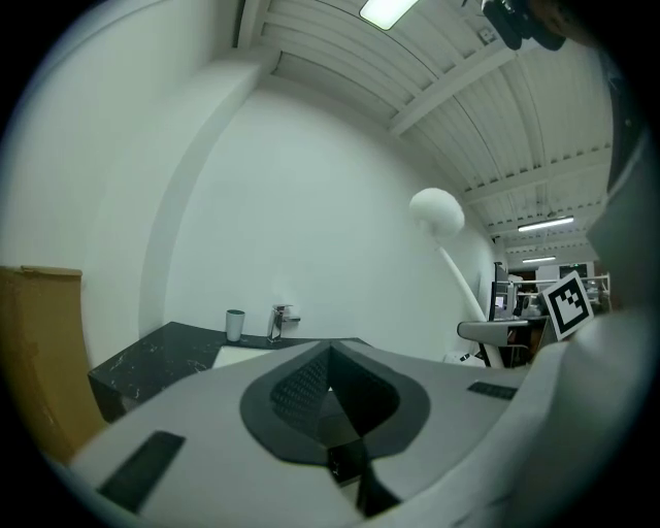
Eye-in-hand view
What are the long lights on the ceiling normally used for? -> They are normally used to light up the room.
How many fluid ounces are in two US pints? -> Two US pints make 32 US fluid ounces.
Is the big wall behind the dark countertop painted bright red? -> No, that wall is white.
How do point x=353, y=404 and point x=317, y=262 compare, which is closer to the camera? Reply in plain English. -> It's point x=353, y=404.
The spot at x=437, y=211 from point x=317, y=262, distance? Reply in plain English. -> approx 678 millimetres
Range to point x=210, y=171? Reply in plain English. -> That's 623 millimetres.
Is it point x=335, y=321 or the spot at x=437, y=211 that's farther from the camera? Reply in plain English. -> Point x=335, y=321 is more distant.
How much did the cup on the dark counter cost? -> I can't tell what the cup cost from a photo.
